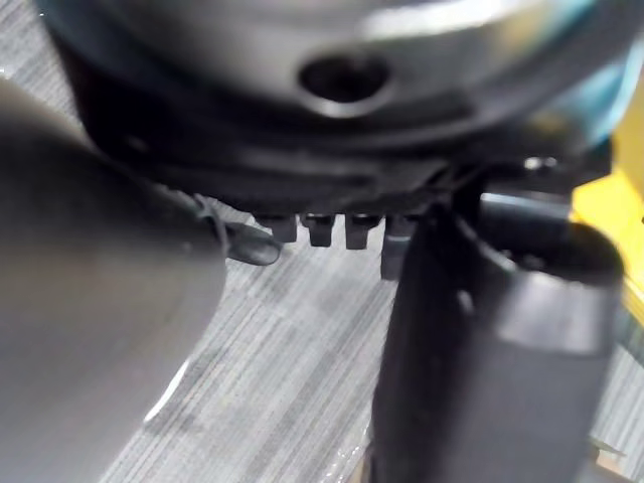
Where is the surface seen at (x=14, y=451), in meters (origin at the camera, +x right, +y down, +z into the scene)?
(-0.052, 0.031, 0.046)

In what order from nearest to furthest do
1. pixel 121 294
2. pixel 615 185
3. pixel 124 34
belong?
pixel 124 34
pixel 121 294
pixel 615 185

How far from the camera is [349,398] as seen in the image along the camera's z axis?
671 millimetres

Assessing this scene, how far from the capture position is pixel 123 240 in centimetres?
6.2

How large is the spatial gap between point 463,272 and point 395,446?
4.0 cm

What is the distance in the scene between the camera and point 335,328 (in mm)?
640

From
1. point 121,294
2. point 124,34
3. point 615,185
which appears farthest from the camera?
point 615,185

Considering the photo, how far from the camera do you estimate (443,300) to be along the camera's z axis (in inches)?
1.99

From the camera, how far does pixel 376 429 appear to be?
0.229ft

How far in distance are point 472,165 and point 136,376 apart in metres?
0.088

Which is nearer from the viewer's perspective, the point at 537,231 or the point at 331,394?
the point at 537,231

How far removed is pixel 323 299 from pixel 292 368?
15.8cm

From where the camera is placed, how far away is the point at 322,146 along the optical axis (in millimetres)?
50

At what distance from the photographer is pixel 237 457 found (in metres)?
0.620

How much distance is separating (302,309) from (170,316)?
54.0cm

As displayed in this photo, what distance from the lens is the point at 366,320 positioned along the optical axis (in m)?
0.658

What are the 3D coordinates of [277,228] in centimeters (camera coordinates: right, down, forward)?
(-2.2, -1.1, 11.2)

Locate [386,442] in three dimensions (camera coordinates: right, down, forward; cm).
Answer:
(1.1, 4.0, 6.5)

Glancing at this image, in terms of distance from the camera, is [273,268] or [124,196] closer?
[124,196]

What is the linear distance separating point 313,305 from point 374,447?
554mm

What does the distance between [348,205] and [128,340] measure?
58mm

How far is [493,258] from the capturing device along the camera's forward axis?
0.144 ft

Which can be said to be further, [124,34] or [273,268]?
[273,268]
